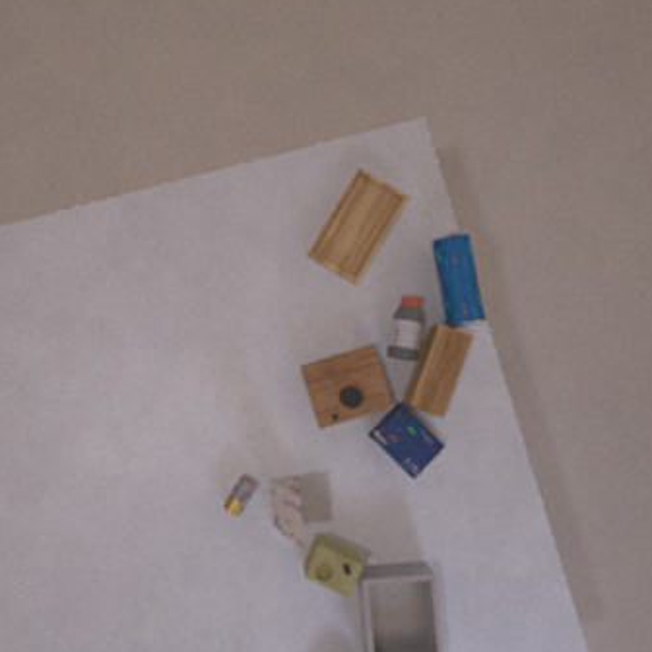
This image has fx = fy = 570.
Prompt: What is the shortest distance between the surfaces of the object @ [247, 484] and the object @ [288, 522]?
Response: Roughly 2.0 cm.

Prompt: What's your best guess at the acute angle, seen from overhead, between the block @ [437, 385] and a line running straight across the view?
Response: Roughly 69 degrees.

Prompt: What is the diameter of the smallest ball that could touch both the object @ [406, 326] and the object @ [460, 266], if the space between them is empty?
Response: Roughly 2.9 cm.

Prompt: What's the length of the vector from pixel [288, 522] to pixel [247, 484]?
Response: Roughly 8.5 cm.

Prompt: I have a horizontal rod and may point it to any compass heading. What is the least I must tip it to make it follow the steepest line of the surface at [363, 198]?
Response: Roughly 0 degrees.

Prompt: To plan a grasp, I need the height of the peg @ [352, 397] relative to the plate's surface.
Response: Roughly 3.6 cm.

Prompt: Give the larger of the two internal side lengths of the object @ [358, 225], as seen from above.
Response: Roughly 14.0 cm.

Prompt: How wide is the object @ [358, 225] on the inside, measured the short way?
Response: Roughly 7.4 cm.

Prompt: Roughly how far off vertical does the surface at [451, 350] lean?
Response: Roughly 90 degrees.

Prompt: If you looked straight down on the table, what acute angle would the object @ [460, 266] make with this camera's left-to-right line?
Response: Roughly 81 degrees.

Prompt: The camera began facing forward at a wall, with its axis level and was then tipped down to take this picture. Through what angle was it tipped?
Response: Roughly 83 degrees.

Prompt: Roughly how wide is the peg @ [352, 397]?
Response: Roughly 3.0 cm.

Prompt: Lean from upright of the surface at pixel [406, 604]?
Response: Roughly 90 degrees.

